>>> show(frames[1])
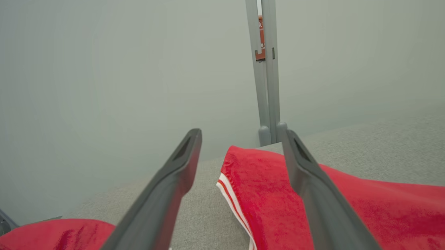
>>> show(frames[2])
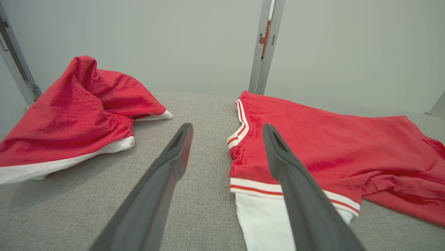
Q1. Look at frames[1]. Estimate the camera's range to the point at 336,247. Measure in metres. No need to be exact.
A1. 0.05 metres

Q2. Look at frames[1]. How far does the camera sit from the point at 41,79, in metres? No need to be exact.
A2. 0.53 metres

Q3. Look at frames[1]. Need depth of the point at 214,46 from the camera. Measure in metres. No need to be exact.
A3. 0.55 metres

